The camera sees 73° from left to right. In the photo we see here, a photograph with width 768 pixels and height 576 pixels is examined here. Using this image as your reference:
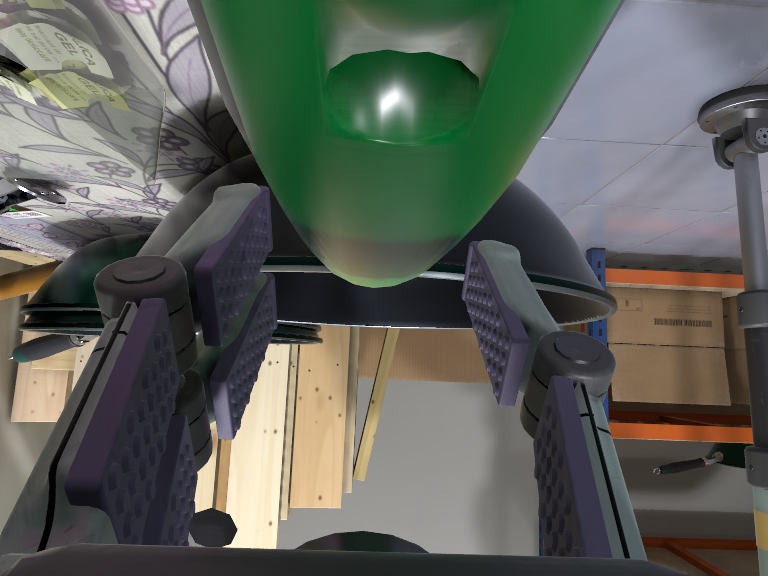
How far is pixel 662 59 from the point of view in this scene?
1.888 feet

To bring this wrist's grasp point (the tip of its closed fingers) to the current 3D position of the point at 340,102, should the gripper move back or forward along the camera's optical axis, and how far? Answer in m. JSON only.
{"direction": "back", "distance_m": 0.104}

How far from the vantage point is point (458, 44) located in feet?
0.073

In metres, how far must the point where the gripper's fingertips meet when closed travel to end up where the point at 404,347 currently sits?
1.144

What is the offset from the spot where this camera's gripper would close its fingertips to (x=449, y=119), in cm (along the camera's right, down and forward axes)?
(0.8, -1.1, -10.4)

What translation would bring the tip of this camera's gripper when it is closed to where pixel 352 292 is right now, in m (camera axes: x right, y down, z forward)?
(-0.027, 0.003, 0.372)

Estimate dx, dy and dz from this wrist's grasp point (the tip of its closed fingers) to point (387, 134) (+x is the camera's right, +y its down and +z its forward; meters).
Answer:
(0.004, -0.011, -0.103)

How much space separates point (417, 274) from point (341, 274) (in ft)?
0.039

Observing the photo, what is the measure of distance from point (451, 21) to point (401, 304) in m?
0.487

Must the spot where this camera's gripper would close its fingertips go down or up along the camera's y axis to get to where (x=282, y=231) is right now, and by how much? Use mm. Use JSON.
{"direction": "up", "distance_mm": 26}

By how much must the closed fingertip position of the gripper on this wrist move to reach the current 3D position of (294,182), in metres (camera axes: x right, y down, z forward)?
(-0.003, -0.010, -0.092)

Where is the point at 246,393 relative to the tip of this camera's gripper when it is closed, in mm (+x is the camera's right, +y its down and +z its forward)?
(-29, 24, -8)

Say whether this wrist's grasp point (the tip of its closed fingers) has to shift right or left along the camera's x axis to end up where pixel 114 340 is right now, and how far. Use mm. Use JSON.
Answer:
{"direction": "left", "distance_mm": 35}

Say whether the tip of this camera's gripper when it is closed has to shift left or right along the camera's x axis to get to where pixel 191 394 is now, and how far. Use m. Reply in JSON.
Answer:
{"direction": "left", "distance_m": 0.034}

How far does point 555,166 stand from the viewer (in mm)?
890

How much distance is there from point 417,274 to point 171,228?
8.40 inches

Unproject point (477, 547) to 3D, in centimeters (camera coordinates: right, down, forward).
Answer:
(32.0, 88.7, 175.7)

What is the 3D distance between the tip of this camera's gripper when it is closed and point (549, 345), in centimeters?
5.0

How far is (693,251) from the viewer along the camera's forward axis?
1.458m

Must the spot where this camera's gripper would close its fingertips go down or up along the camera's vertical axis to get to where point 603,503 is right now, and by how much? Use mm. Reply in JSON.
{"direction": "down", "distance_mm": 28}
